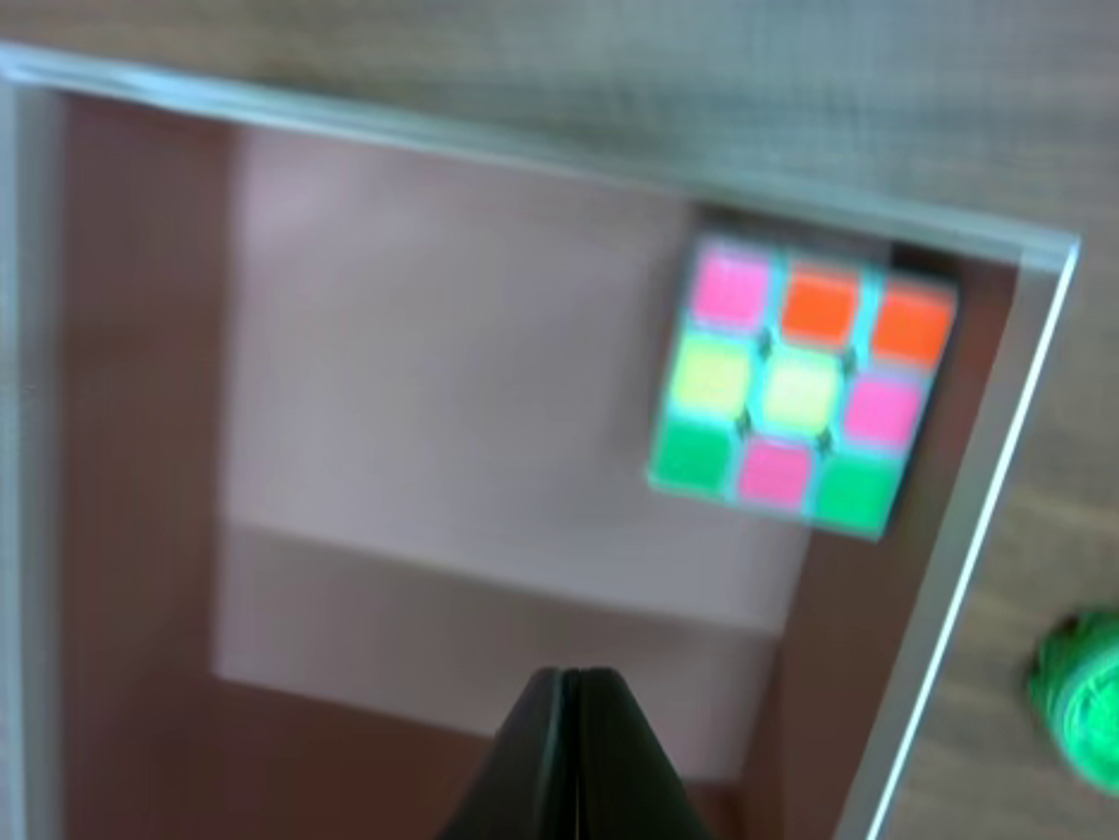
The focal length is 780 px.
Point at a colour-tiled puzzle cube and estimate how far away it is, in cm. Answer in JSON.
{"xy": [806, 350], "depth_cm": 16.5}
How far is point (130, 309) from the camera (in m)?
0.186
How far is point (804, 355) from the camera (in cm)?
16.5
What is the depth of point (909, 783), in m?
0.259
